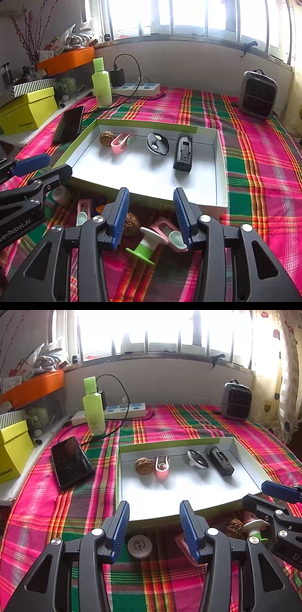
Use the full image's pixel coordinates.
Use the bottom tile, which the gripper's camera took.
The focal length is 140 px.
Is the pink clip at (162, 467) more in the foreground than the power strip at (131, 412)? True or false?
True

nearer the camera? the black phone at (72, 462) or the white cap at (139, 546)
white cap

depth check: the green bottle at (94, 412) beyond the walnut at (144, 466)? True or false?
True

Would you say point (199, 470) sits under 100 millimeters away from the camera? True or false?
False

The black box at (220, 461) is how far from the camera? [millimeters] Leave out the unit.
234

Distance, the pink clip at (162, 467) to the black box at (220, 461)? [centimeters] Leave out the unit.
10.5

